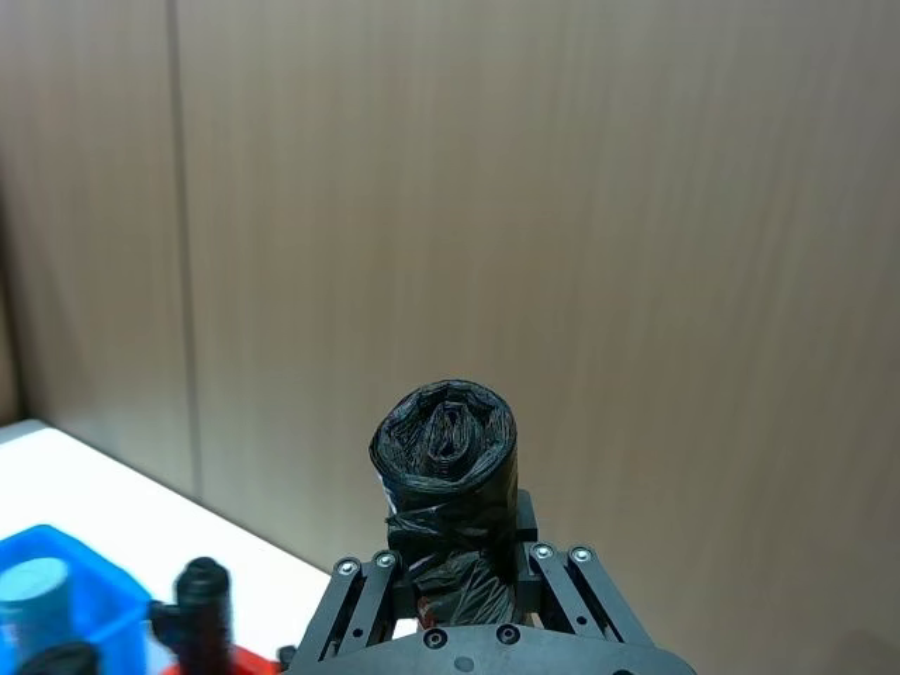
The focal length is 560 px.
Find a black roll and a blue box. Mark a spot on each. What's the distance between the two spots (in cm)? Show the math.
Black roll: at (442, 450), depth ≈ 13.7 cm
Blue box: at (110, 601), depth ≈ 47.0 cm
Difference across the image ≈ 34.9 cm
Depth difference = 47.0 - 13.7 = 33.3 cm
Total distance = √(difference across the image² + depth difference²) = √(34.9² + 33.3²) = 48.2 cm
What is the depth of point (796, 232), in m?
0.325
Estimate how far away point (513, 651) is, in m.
0.108
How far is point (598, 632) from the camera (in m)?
0.119
